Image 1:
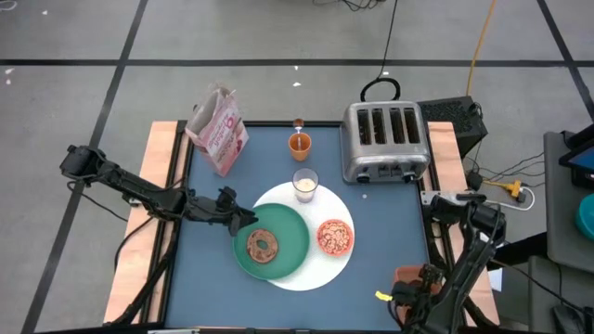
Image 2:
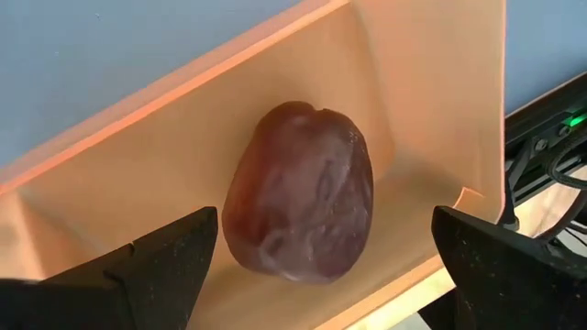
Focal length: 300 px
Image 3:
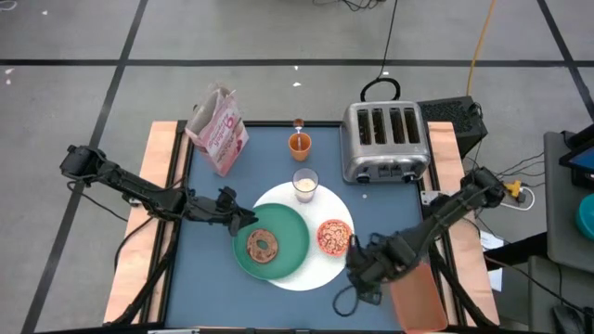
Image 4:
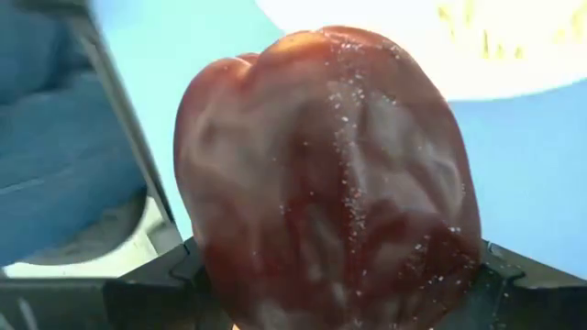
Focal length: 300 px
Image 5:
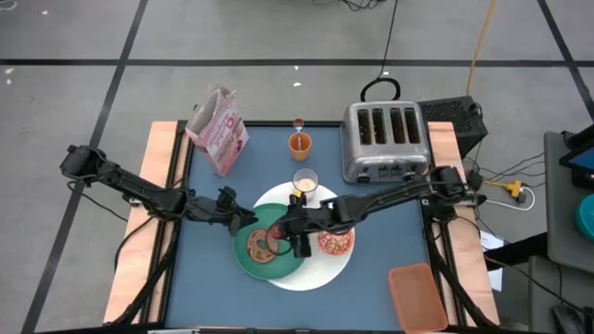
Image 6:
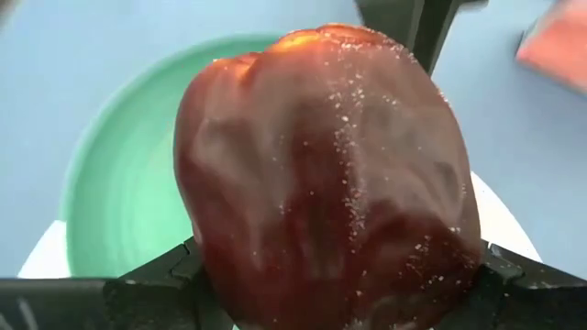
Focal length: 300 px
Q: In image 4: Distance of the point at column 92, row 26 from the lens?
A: 24.5 cm.
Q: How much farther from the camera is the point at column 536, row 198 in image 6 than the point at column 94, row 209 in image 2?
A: 9.0 cm.
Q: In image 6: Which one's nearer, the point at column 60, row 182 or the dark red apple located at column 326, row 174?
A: The dark red apple located at column 326, row 174.
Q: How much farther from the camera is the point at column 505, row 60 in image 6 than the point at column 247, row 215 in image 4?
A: 24.4 cm.
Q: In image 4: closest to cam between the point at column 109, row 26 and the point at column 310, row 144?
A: The point at column 310, row 144.
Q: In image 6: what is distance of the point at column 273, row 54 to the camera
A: 6.6 cm.
